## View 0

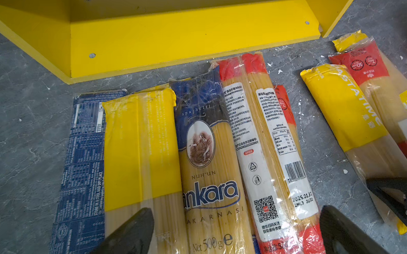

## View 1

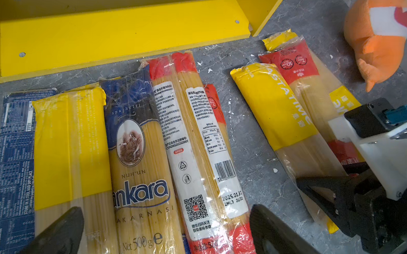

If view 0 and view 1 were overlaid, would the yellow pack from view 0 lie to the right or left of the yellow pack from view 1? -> Right.
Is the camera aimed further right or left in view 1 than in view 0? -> Right.
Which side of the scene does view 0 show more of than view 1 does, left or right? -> Left.
